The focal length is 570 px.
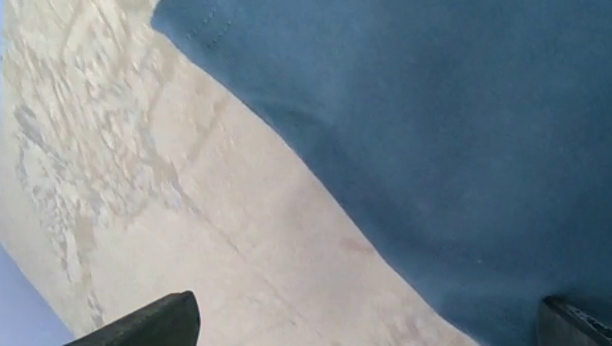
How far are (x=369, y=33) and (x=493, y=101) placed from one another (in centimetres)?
3.6

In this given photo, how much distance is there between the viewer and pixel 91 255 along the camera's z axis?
1.071 ft

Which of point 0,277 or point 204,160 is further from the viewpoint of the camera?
point 0,277

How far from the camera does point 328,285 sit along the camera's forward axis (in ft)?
0.66

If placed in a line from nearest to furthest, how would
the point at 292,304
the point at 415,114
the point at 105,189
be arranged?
the point at 415,114 < the point at 292,304 < the point at 105,189

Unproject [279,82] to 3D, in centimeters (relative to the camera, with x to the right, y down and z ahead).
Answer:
(-0.7, -2.6, 16.8)

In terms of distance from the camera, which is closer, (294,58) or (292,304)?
(294,58)

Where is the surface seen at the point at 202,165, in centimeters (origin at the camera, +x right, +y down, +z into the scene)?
(-3.8, -0.2, 22.3)

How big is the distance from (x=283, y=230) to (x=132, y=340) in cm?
9.6

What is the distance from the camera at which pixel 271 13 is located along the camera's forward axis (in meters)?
0.16

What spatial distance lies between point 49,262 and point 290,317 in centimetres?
21.4

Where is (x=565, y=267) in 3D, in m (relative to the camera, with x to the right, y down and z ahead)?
(0.062, 0.023, 0.128)

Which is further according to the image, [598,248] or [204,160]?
[204,160]

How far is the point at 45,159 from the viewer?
316mm

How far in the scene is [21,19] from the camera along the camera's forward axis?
0.893 ft

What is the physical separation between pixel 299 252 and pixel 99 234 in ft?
0.48

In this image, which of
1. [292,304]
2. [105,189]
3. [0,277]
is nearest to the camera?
[292,304]

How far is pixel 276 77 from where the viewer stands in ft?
0.55

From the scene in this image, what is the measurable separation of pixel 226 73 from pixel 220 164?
1.84 inches

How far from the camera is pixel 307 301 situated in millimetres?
213

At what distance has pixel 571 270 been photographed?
5.01 inches

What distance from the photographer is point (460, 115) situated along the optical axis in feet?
0.43

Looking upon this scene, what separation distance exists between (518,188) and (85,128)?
0.21 meters
